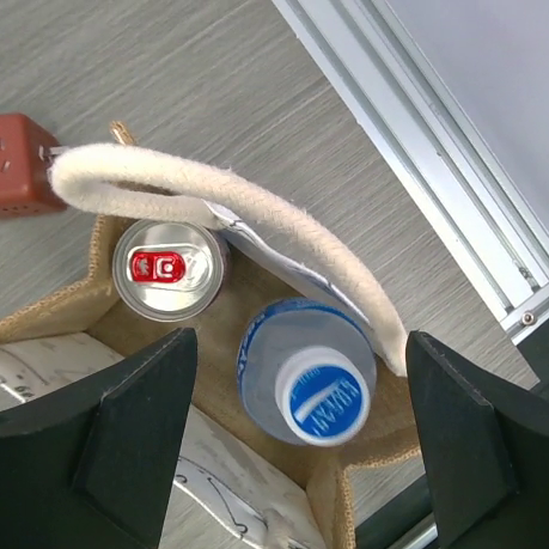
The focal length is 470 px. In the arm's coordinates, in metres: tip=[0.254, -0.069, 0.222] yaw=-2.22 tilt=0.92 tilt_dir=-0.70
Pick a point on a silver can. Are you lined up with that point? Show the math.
Silver can: at (169, 269)
Where the gripper would land, going straight down: (295, 336)
Error right in the image ≈ -0.057 m
Error up in the image ≈ 0.029 m
Image right, in the arm's axes = (cos(yaw), sin(yaw)) = (cos(-2.22), sin(-2.22)) = (-0.605, -0.797)
Image up, in the arm's axes = (-sin(yaw), cos(yaw)) = (0.797, -0.605)
Move = error right * image right + error up * image up = -0.057 * (-0.605, -0.797) + 0.029 * (0.797, -0.605) = (0.058, 0.028) m
Goal = tip + move = (0.254, -0.069) + (0.058, 0.028) = (0.312, -0.041) m
Length of the move = sqrt(0.058^2 + 0.028^2) = 0.064 m
Lined up (within 0.02 m)? 0.064 >= 0.02, so no
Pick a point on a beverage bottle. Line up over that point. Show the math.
Beverage bottle: at (306, 377)
Where the gripper would land, going straight down: (295, 336)
Error right in the image ≈ 0.003 m
Error up in the image ≈ -0.012 m
Image right, in the arm's axes = (cos(yaw), sin(yaw)) = (cos(-2.22), sin(-2.22)) = (-0.605, -0.797)
Image up, in the arm's axes = (-sin(yaw), cos(yaw)) = (0.797, -0.605)
Move = error right * image right + error up * image up = 0.003 * (-0.605, -0.797) + (-0.012) * (0.797, -0.605) = (-0.011, 0.005) m
Goal = tip + move = (0.254, -0.069) + (-0.011, 0.005) = (0.243, -0.064) m
Length of the move = sqrt((-0.011)^2 + 0.005^2) = 0.012 m
Already lined up (within 0.02 m)? 0.012 < 0.02, so yes
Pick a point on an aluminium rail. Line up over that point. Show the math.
Aluminium rail: at (450, 203)
Where the gripper would land, going straight down: (295, 336)
Error right in the image ≈ 0.138 m
Error up in the image ≈ 0.100 m
Image right, in the arm's axes = (cos(yaw), sin(yaw)) = (cos(-2.22), sin(-2.22)) = (-0.605, -0.797)
Image up, in the arm's axes = (-sin(yaw), cos(yaw)) = (0.797, -0.605)
Move = error right * image right + error up * image up = 0.138 * (-0.605, -0.797) + 0.100 * (0.797, -0.605) = (-0.004, -0.170) m
Goal = tip + move = (0.254, -0.069) + (-0.004, -0.170) = (0.250, -0.239) m
Length of the move = sqrt((-0.004)^2 + (-0.170)^2) = 0.170 m
Already lined up (within 0.02 m)? 0.170 >= 0.02, so no
